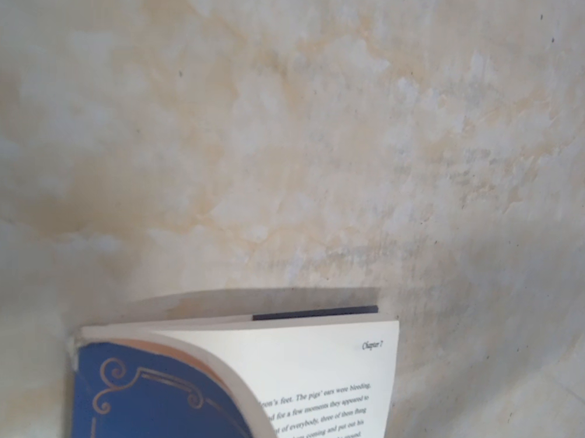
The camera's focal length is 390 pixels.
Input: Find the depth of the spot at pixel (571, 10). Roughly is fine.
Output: Around 28cm
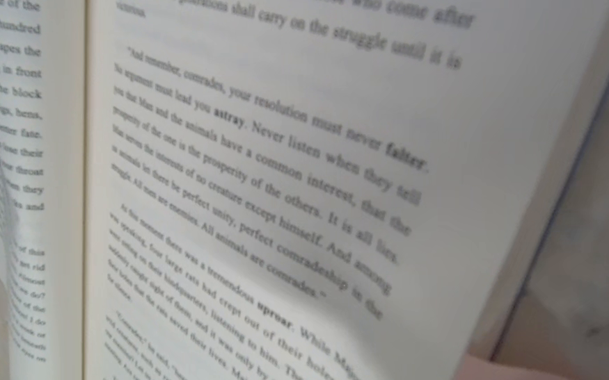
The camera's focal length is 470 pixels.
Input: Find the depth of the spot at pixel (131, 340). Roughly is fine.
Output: Around 18cm
